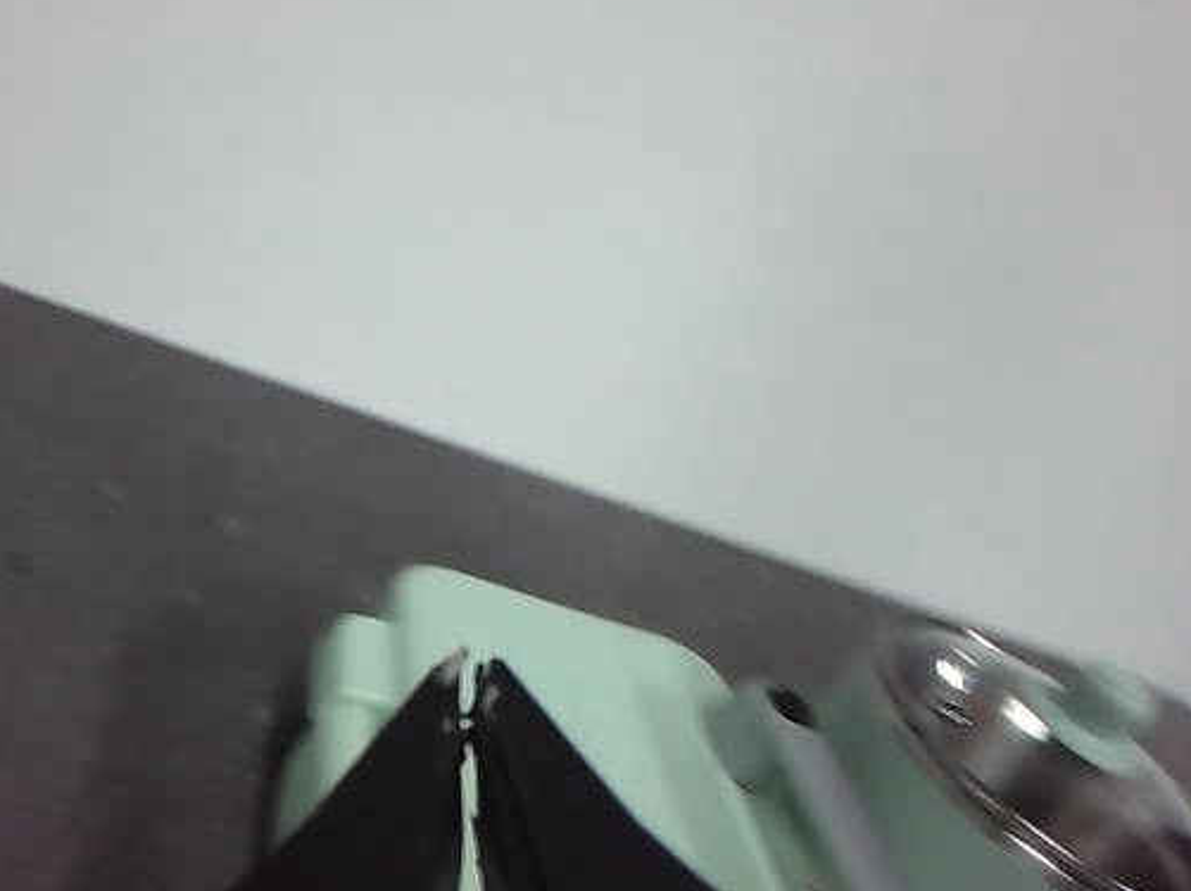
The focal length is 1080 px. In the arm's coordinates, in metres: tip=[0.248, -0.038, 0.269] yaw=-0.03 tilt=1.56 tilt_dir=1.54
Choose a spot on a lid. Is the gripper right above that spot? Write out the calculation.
Lid: pixel (1047, 761)
Where the gripper would land: below the image
Gap right in the image ≈ 0.289 m
Gap up in the image ≈ 0.250 m
Image right, in the arm's axes = (cos(yaw), sin(yaw)) = (cos(-0.03), sin(-0.03)) = (1.000, -0.030)
Image up, in the arm's axes = (-sin(yaw), cos(yaw)) = (0.030, 1.000)
Move = gap right * image right + gap up * image up = 0.289 * (1.000, -0.030) + 0.250 * (0.030, 1.000) = (0.296, 0.241) m
Goal = tip + move = (0.248, -0.038) + (0.296, 0.241) = (0.544, 0.203) m
Distance to move = sqrt(0.296^2 + 0.241^2) = 0.382 m
Lined up (within 0.02 m)? 0.382 >= 0.02, so no
